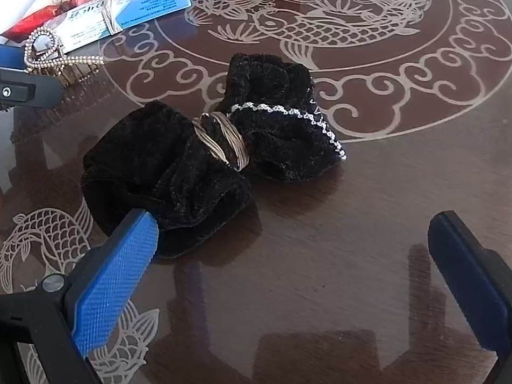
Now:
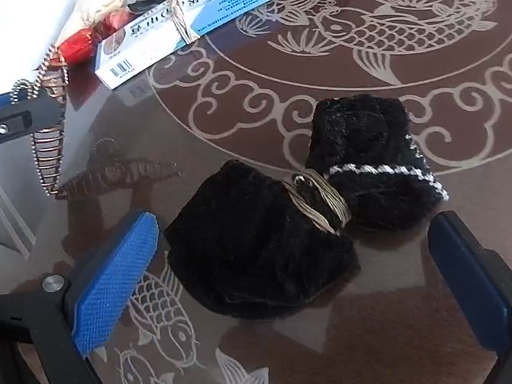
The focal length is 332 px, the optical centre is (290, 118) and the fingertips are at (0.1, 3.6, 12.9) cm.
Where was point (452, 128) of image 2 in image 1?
[360, 106]
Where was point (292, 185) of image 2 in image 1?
[198, 121]
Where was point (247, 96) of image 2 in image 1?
[181, 70]
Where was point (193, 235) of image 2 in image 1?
[105, 158]
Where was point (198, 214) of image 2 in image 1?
[113, 140]
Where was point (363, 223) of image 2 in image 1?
[259, 163]
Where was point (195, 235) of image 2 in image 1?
[108, 158]
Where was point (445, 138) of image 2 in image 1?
[352, 114]
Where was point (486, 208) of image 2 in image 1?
[386, 174]
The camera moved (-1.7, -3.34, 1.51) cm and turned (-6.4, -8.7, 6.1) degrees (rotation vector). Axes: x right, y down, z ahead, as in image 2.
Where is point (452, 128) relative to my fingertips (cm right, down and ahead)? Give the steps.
In image 1: (360, 106)
Lens distortion: large, but it mostly cancels out here
Corrected for the turn = (360, 106) rotated by (6.4, 8.7, -6.1) degrees = (412, 57)
Disparity in y = 57 - 128 = -71 px
Pixels from centre = 57 - 118 = -61 px
Depth = (focal length * move down - pixels from centre * move ahead) / disparity = (332 * (-3.34) - (-61) * 1.51) / (-71) = (-1108.88 - (-92.11)) / (-71) = -1016.77 / (-71) = 14.3 cm
Right of the camera: about 7.6 cm
Down from the camera: about 0.5 cm
Offset = (right, down, depth) - fingertips = (7.6, 0.5, 14.3) - (0.1, 3.6, 12.9) = (7.5, -3.1, 1.4) cm
Between the fingers? no
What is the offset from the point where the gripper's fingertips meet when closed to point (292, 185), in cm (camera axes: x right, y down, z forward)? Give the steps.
In image 1: (198, 121)
Lens distortion: small
Corrected for the turn = (198, 121) rotated by (6.4, 8.7, -6.1) degrees = (249, 91)
Disparity in y = 91 - 185 = -94 px
Pixels from centre = 91 - 118 = -27 px
Depth = (focal length * move down - pixels from centre * move ahead) / disparity = (332 * (-3.34) - (-27) * 1.51) / (-94) = (-1108.88 - (-40.77)) / (-94) = -1068.11 / (-94) = 11.4 cm
Right of the camera = (x - centre x) * depth / focal length = (292 - 290) * 11.4 / 332 = 0.1 cm
Down from the camera = (y - centre y) * depth / focal length = (185 - 118) * 11.4 / 332 = 2.3 cm
Offset = (right, down, depth) - fingertips = (0.1, 2.3, 11.4) - (0.1, 3.6, 12.9) = (0.0, -1.3, -1.5) cm
Between the fingers? maybe
